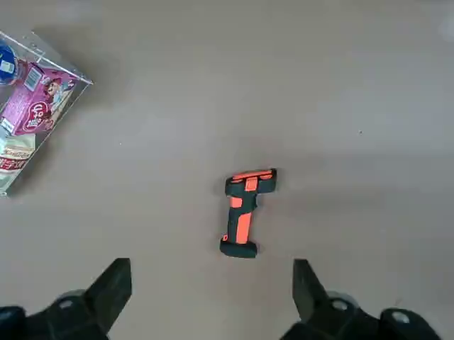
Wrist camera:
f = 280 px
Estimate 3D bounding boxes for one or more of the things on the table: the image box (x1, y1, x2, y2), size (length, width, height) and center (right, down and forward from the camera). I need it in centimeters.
orange and black drill: [220, 169, 277, 258]; [19.0, 9.4, 6.1]; [3.7, 8.7, 56.3] cm

